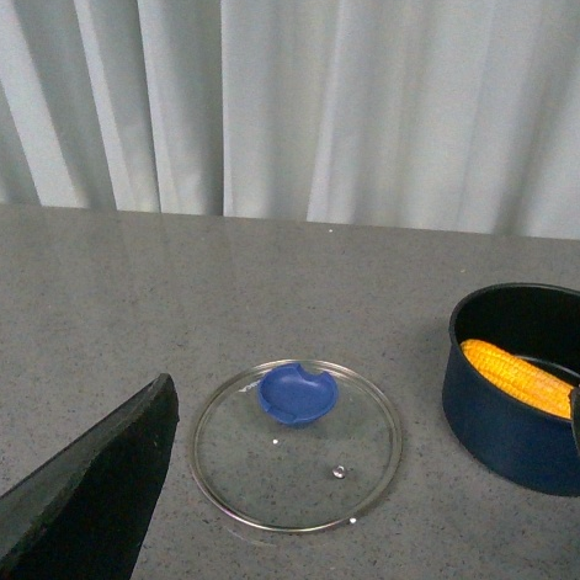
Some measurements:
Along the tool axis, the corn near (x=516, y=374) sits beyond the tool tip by 8.9 inches.
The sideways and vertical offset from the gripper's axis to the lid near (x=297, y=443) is 1.2 inches to the left and 9.1 inches down.
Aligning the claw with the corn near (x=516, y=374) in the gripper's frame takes 5.7 inches to the right and 7.2 inches down.
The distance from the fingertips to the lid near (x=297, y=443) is 12.1 inches.
